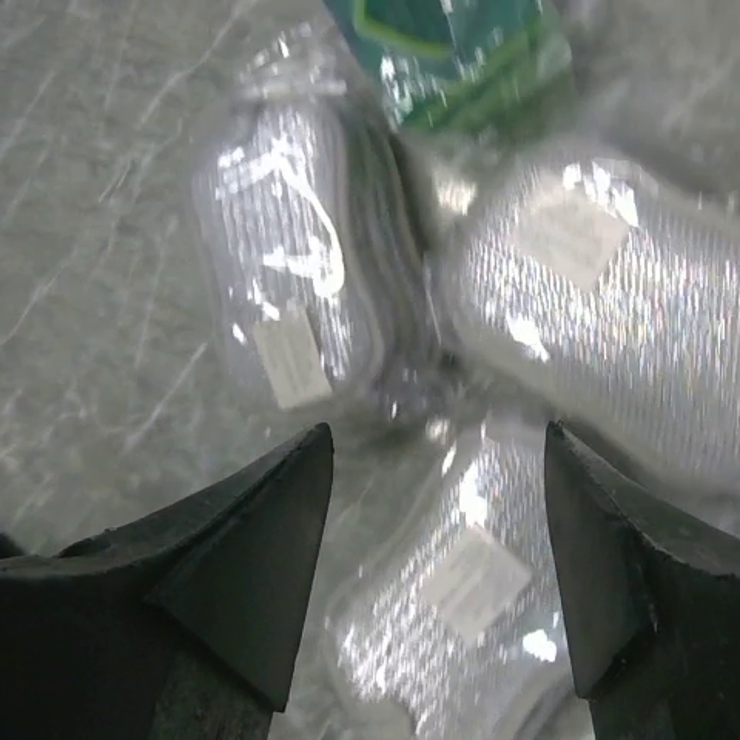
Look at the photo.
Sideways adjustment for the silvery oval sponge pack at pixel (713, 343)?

90 mm to the right

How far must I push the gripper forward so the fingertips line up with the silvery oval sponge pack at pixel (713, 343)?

53 mm

